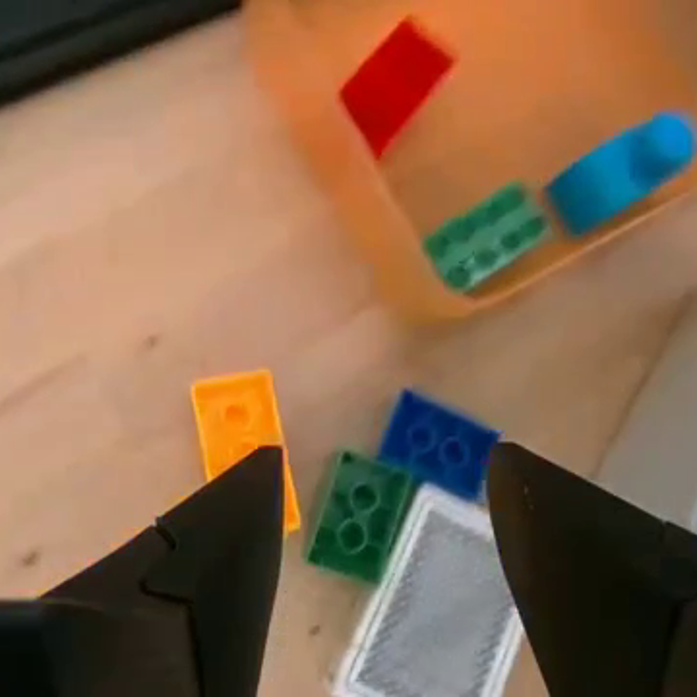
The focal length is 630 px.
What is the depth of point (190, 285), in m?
0.28
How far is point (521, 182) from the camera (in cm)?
29.8
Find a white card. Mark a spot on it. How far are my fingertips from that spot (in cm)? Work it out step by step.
Where the fingertips would meet: pixel (382, 465), depth ≈ 11.0 cm
White card: pixel (432, 599), depth ≈ 25.3 cm
Ahead = object depth − fingertip depth = 25.3 − 11.0 = 14.3 cm
Right of the fingertips ≈ 3.4 cm
Down from the fingertips ≈ 7.9 cm
Total distance = √(ahead² + right² + down²) = √(14.3² + 3.4² + 7.9²) = 16.7 cm
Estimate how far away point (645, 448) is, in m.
0.27
